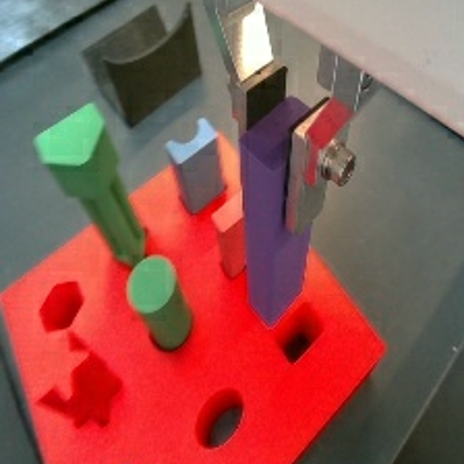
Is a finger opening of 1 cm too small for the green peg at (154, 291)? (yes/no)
yes
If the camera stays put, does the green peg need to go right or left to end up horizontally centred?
right
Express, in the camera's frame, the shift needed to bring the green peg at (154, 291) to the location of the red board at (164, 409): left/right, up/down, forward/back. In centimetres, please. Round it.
right 0 cm, then down 7 cm, then forward 2 cm
